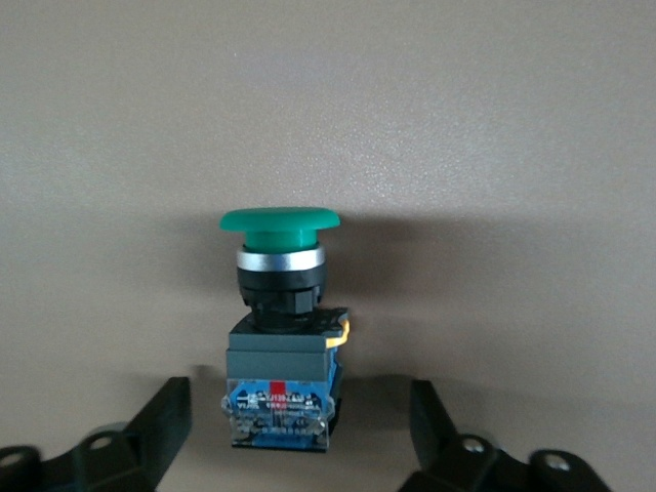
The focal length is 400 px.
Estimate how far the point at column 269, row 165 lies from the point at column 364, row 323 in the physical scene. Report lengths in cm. Around 6.9 cm, point to point.
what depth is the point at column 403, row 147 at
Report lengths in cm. It's 14.1 cm away.
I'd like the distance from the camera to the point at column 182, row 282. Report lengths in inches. Depth: 6.2 in.
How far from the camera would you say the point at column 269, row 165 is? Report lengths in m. Close to 0.148 m.
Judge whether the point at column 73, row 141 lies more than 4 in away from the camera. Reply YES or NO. YES
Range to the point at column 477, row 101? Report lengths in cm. 13.7 cm.
